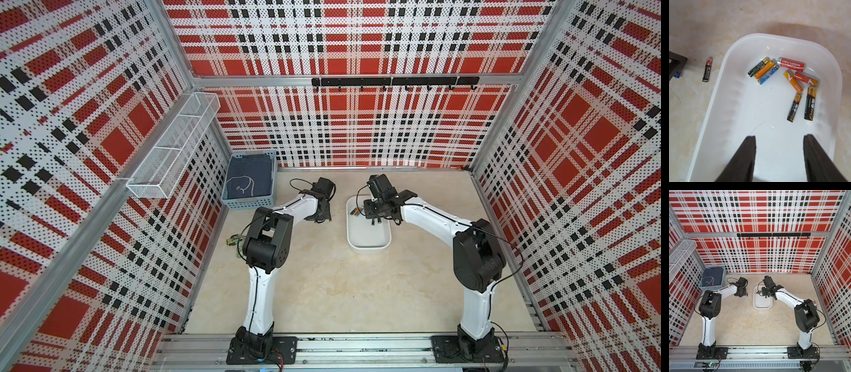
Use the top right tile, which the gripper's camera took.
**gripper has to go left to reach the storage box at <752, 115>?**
Yes

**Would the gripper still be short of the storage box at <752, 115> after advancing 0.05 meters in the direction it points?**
Yes

